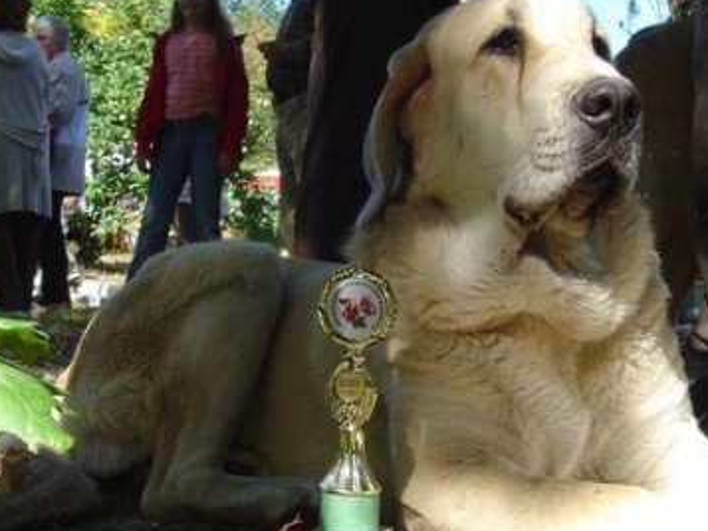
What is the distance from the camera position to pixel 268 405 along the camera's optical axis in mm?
3510

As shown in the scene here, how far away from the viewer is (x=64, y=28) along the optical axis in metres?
11.1

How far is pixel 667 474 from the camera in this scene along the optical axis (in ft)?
9.52

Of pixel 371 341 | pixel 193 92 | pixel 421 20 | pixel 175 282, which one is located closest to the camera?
pixel 371 341

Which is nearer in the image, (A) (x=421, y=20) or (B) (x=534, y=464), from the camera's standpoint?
(B) (x=534, y=464)

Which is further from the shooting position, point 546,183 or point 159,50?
point 159,50

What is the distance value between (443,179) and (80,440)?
136cm

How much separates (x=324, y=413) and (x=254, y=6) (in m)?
71.8

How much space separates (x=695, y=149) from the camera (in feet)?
15.8

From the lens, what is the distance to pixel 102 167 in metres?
16.4

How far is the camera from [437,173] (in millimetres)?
3105

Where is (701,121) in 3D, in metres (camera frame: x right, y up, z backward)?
(1.39, 0.58, -4.81)

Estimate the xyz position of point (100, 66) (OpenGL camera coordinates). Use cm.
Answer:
(-364, 286, -1790)

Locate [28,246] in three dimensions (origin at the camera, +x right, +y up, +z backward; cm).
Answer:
(-246, 14, -939)

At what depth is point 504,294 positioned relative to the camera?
2917 mm

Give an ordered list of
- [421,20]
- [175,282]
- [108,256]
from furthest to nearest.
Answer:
1. [108,256]
2. [421,20]
3. [175,282]

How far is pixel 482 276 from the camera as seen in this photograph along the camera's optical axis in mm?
2918

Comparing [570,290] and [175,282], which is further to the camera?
[175,282]

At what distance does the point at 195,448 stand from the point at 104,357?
529mm

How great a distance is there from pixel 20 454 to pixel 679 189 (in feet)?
10.3

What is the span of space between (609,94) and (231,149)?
6162 mm

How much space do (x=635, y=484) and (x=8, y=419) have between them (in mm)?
1808

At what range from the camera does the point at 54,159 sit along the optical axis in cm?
1046
